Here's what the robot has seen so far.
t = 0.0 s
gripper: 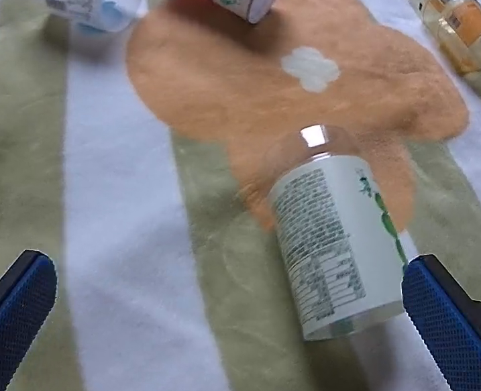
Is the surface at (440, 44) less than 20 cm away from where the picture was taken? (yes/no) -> No
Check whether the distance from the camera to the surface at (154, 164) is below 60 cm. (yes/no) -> Yes
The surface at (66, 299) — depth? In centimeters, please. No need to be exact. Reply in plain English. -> From the viewpoint of this photo, the surface at (66, 299) is 20 cm away.
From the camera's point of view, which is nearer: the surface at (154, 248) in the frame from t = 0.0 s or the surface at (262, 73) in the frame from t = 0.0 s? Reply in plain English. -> The surface at (154, 248) in the frame from t = 0.0 s and the surface at (262, 73) in the frame from t = 0.0 s differ in depth, and the closer of them is the surface at (154, 248) in the frame from t = 0.0 s.
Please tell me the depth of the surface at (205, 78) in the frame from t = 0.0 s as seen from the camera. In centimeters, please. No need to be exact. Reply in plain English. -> The surface at (205, 78) in the frame from t = 0.0 s has a depth from the camera of 29 cm.
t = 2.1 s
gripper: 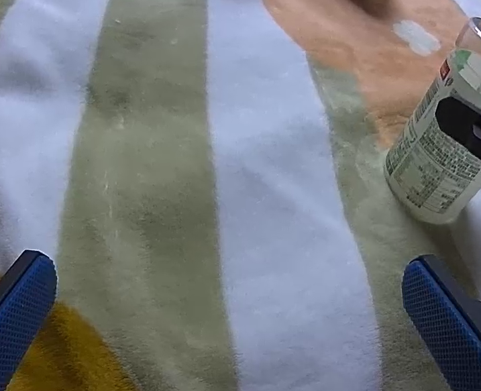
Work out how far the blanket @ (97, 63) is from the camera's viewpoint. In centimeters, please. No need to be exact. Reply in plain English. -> The z-distance from the camera to the blanket @ (97, 63) is 23 cm.
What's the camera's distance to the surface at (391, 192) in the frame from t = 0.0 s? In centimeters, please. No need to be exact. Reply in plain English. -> The camera is separated from the surface at (391, 192) in the frame from t = 0.0 s by 27 cm.
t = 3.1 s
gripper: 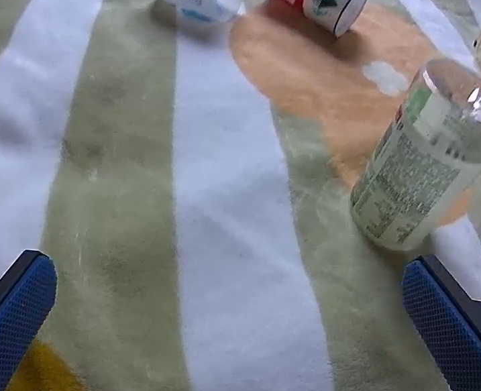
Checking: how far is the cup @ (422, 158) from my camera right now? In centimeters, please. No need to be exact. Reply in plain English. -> The depth of the cup @ (422, 158) is 20 cm.
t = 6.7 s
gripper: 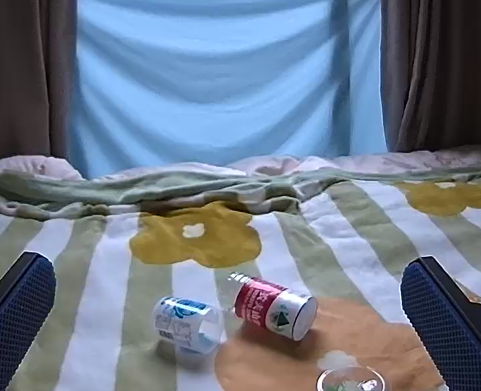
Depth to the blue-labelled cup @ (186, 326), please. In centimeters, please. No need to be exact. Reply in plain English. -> Relative to the camera, the blue-labelled cup @ (186, 326) sits at a depth of 47 cm.
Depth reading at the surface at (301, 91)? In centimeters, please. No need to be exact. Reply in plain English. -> The surface at (301, 91) has a depth from the camera of 135 cm.
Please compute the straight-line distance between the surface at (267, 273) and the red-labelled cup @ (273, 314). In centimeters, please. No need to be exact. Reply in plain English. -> The actual distance between the surface at (267, 273) and the red-labelled cup @ (273, 314) is close to 17 cm.
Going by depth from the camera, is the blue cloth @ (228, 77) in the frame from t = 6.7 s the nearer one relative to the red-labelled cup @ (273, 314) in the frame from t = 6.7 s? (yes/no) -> No
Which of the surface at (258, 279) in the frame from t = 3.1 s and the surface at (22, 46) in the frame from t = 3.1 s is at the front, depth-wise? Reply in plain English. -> Between the surface at (258, 279) in the frame from t = 3.1 s and the surface at (22, 46) in the frame from t = 3.1 s, the lens is nearest to the surface at (258, 279) in the frame from t = 3.1 s.
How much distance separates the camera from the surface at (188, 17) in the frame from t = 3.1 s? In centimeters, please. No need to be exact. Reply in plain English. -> The distance from the camera to the surface at (188, 17) in the frame from t = 3.1 s is 34 cm.
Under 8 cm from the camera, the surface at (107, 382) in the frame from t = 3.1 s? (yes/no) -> No
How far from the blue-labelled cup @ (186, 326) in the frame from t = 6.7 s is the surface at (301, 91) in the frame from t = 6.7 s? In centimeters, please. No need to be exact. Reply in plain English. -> The 3D distance between the surface at (301, 91) in the frame from t = 6.7 s and the blue-labelled cup @ (186, 326) in the frame from t = 6.7 s comes to 105 cm.
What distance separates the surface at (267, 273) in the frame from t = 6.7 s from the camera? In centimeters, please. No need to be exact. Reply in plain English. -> Seen from the camera, the surface at (267, 273) in the frame from t = 6.7 s lies at a depth of 67 cm.
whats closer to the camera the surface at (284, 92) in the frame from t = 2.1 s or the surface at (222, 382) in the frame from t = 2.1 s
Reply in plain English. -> Measured from the camera, the closer of the surface at (284, 92) in the frame from t = 2.1 s and the surface at (222, 382) in the frame from t = 2.1 s is the surface at (222, 382) in the frame from t = 2.1 s.
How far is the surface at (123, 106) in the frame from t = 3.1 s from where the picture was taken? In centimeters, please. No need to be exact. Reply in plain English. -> As far as I can tell, the surface at (123, 106) in the frame from t = 3.1 s is 27 cm from the camera.
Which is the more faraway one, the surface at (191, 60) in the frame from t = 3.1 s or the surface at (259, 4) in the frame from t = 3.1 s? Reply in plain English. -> Of the surface at (191, 60) in the frame from t = 3.1 s and the surface at (259, 4) in the frame from t = 3.1 s, the one farther from the camera is the surface at (259, 4) in the frame from t = 3.1 s.
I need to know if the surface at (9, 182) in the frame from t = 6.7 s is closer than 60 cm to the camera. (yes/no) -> No
